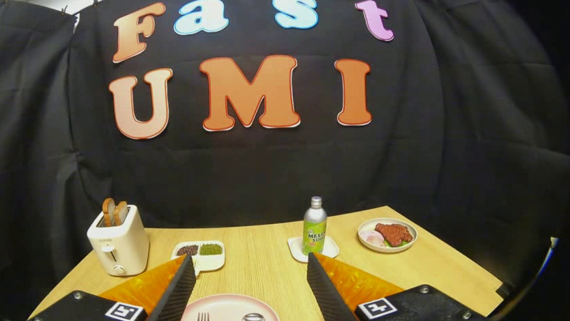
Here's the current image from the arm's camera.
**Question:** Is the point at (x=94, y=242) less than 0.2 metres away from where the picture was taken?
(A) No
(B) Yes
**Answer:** (A) No

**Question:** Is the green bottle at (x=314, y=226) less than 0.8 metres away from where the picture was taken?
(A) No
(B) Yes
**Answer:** (B) Yes

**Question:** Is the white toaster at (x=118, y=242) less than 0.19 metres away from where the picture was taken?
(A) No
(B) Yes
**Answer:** (A) No

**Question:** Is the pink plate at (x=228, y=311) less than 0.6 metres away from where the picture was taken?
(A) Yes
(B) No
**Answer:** (A) Yes

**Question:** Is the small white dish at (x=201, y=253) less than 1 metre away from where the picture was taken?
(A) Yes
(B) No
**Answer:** (A) Yes

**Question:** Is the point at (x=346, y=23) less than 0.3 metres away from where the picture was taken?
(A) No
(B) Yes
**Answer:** (A) No

